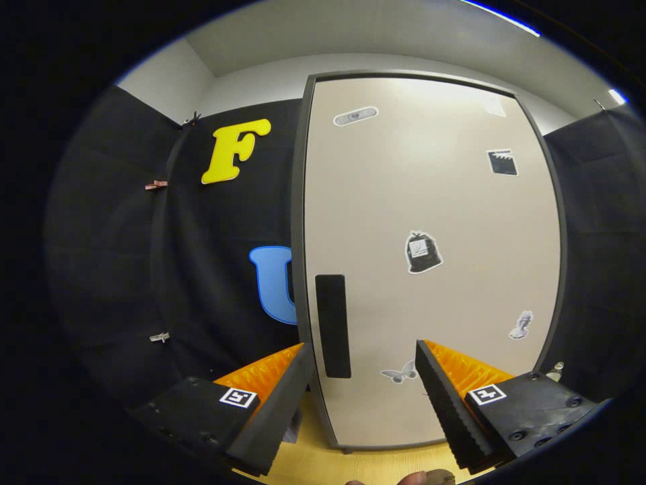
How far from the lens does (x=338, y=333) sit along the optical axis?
0.792ft

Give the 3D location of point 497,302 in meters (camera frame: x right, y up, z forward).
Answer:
(0.213, -0.086, 0.201)

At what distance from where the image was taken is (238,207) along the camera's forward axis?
0.760m

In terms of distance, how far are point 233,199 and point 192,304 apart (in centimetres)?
47.4

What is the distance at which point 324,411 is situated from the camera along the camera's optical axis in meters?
0.241

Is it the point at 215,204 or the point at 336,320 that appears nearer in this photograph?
the point at 336,320

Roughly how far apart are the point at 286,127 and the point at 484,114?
74.0 centimetres

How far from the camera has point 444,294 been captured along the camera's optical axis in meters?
0.219

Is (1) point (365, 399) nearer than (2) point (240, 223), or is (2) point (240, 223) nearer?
(1) point (365, 399)

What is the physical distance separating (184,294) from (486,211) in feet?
3.069

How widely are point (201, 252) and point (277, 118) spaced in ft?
2.208

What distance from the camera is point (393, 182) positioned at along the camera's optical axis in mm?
238

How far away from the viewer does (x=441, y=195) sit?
22.6 cm

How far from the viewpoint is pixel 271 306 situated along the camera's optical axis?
665mm

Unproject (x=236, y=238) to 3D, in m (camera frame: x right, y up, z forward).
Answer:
(-0.310, 0.020, 0.745)

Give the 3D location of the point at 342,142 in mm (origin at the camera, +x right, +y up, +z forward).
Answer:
(19, 146, 254)

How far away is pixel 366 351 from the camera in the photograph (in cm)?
23.4

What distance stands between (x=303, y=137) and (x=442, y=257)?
24.8cm

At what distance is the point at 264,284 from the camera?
0.684m

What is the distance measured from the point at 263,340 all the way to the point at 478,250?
28.05 inches

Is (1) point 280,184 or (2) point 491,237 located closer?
(2) point 491,237
